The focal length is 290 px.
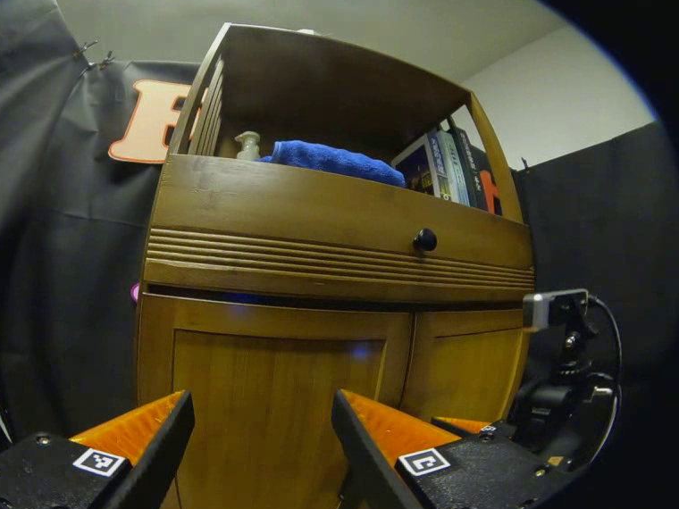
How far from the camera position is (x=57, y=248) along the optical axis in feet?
1.160

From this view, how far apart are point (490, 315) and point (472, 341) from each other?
5.1 cm

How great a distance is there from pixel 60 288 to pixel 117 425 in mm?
523

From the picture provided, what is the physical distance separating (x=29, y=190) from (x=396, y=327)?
0.672m

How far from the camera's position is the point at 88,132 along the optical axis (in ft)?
1.423

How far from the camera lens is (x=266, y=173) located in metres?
0.259

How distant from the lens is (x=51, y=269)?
339mm

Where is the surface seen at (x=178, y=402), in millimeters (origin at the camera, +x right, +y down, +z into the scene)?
(-76, 87, 109)

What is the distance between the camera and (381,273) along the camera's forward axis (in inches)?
11.08

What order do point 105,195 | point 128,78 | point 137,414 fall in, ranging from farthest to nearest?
point 128,78 > point 105,195 > point 137,414

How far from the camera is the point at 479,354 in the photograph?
34.6 cm

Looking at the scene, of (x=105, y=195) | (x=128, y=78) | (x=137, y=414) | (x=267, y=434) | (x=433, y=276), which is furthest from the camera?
(x=128, y=78)

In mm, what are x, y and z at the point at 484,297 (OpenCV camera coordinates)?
(193, 60, 336)

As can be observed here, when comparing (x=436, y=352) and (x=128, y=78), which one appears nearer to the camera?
(x=436, y=352)

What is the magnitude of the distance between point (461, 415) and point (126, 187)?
0.780m

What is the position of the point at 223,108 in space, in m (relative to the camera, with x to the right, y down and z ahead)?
(-0.264, -0.426, 0.591)

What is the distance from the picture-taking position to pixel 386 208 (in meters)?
0.305

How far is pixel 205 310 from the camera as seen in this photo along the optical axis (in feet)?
0.704

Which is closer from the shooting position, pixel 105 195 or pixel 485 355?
pixel 485 355

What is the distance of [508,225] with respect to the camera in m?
0.399

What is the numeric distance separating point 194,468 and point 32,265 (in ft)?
1.666

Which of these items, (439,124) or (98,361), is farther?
(439,124)

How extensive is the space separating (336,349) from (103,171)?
63.1 centimetres
